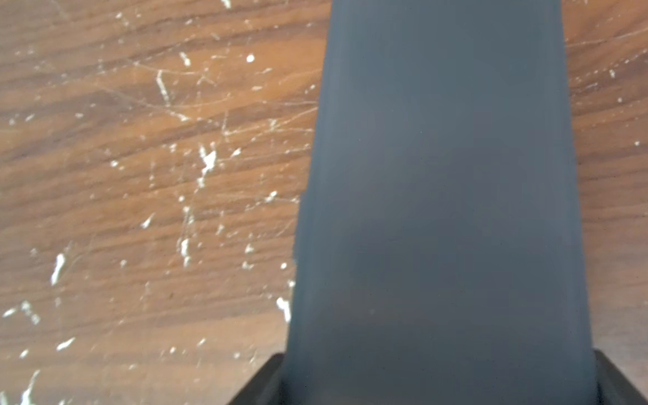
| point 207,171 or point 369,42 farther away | Point 207,171. |
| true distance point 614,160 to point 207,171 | 16.3 cm. |
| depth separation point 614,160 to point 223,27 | 6.3 cm. |
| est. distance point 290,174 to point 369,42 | 6.9 cm. |
